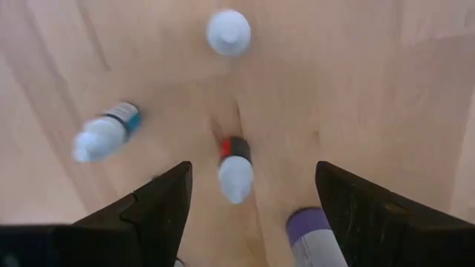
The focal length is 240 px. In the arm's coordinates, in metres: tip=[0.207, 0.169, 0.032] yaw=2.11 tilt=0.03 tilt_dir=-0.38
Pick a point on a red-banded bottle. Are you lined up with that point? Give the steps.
Red-banded bottle: pixel (234, 170)
Going straight down, the gripper lands at: (255, 138)
Error right in the image ≈ -0.012 m
Error up in the image ≈ -0.003 m
Image right, in the arm's axes = (cos(yaw), sin(yaw)) = (cos(2.11), sin(2.11)) = (-0.513, 0.858)
Image up, in the arm's axes = (-sin(yaw), cos(yaw)) = (-0.858, -0.513)
Move = error right × image right + error up × image up = -0.012 × (-0.513, 0.858) + (-0.003) × (-0.858, -0.513) = (0.009, -0.009) m
Target = tip + move = (0.207, 0.169) + (0.009, -0.009) = (0.216, 0.160) m
Distance to move = √(0.009² + (-0.009)²) = 0.013 m
Lined up (within 0.02 m)? 0.013 < 0.02, so yes
